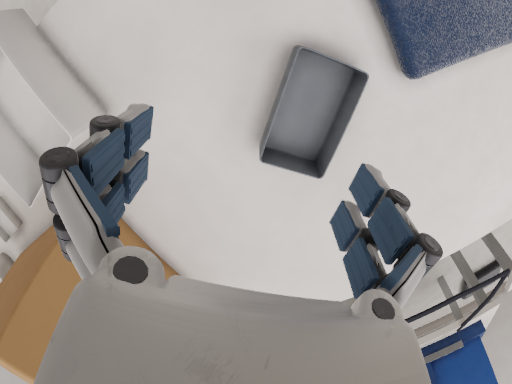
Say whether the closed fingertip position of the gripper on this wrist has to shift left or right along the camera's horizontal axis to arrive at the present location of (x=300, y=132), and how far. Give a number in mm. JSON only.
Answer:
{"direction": "right", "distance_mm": 92}

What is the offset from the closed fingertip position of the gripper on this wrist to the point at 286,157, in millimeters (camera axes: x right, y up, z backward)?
(64, 57, -375)

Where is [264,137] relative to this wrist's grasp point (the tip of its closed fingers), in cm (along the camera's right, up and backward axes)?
(1.8, 8.8, -32.6)

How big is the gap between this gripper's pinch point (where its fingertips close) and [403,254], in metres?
0.09

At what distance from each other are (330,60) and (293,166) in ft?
0.71

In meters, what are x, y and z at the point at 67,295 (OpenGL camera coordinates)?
(-0.381, -0.209, -0.404)

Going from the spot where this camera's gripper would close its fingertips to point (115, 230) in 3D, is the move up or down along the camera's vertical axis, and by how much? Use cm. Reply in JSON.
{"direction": "down", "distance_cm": 2.3}

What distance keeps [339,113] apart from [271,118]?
0.455 ft

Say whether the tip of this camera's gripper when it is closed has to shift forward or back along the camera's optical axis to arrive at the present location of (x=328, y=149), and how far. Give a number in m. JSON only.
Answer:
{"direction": "forward", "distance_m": 0.343}

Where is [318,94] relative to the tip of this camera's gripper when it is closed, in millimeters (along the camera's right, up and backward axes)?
(122, 173, -317)

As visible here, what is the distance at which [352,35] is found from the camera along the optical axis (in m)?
0.40

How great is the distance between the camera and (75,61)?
16.35 inches

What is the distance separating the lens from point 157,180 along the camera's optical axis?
583 millimetres

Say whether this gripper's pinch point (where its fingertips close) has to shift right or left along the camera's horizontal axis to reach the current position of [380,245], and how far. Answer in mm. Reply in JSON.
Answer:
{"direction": "right", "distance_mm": 60}

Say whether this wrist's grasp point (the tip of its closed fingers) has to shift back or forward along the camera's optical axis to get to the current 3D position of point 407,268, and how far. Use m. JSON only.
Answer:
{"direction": "back", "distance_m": 0.072}

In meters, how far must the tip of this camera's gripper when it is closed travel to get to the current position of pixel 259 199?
0.46

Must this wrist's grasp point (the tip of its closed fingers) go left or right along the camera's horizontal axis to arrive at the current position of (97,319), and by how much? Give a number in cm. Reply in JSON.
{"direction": "left", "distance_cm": 2.5}

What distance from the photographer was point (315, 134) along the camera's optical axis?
20.18 inches

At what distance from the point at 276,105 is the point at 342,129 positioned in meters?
0.13

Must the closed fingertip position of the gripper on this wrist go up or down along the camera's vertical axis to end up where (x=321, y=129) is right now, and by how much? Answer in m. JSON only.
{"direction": "up", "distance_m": 0.113}
